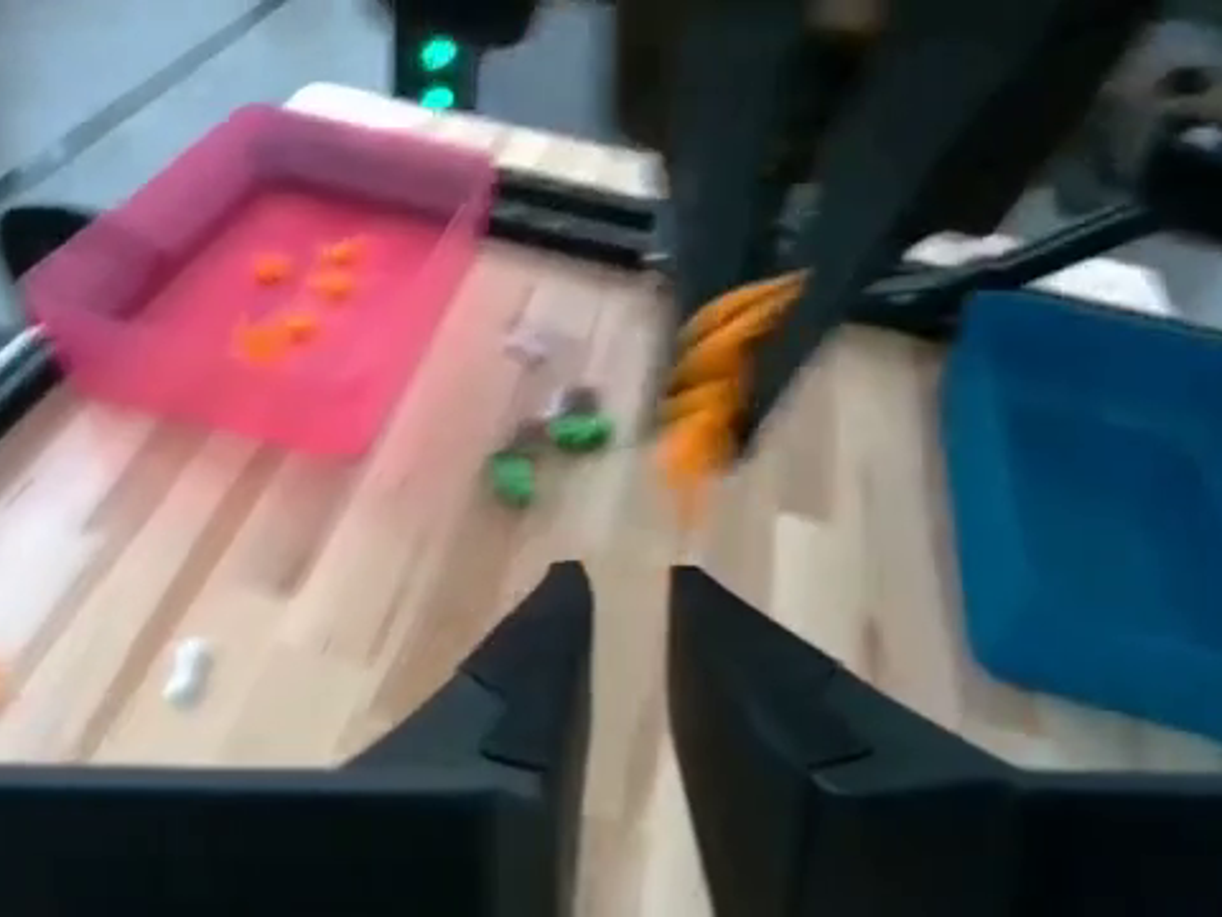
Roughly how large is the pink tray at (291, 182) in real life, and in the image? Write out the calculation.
Actual span ~ 20.2 cm
Opposite edges: (94, 225), (441, 315)
Apparent span = sqrt((441 - 94)**2 + (315 - 225)**2) = 358 px
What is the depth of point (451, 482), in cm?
44.7
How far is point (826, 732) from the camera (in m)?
0.06
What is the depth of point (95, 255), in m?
0.46
